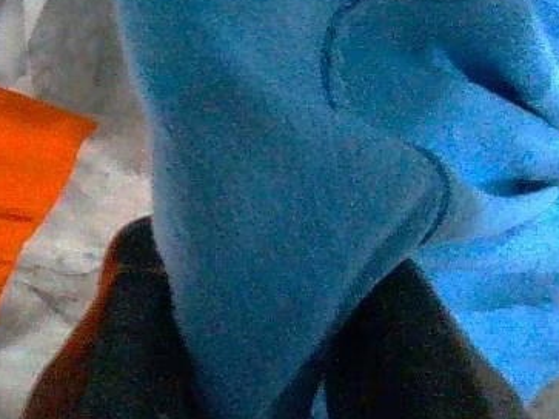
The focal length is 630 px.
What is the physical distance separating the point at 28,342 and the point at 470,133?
1.022 metres

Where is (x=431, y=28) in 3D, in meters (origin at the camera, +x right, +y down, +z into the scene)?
(0.023, -0.028, 0.099)

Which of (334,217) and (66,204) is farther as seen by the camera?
(66,204)

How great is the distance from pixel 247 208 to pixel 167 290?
13mm

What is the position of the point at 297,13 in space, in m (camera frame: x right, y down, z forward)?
(0.002, -0.022, 0.072)

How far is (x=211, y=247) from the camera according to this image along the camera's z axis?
6.3 cm

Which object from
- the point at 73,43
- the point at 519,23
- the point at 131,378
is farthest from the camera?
the point at 73,43

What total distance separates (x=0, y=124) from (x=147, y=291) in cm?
83.4

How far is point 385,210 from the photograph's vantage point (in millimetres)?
67

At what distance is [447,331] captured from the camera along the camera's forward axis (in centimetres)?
6.3

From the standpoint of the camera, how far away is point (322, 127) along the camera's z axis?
6.6cm

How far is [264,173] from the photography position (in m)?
0.063

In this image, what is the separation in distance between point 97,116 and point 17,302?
0.353 meters

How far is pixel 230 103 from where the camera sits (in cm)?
6.3

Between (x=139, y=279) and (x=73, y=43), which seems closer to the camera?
(x=139, y=279)

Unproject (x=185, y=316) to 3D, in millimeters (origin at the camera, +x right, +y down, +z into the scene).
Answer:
(-10, 11, 66)

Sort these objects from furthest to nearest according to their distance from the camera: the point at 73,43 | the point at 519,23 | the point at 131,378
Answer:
the point at 73,43 > the point at 519,23 > the point at 131,378

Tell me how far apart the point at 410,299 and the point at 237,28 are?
0.033 meters

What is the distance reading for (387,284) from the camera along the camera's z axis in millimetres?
69

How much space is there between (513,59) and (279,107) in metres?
0.066

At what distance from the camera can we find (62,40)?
957 millimetres

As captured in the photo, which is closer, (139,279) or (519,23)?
(139,279)

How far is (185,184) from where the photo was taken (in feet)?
0.206
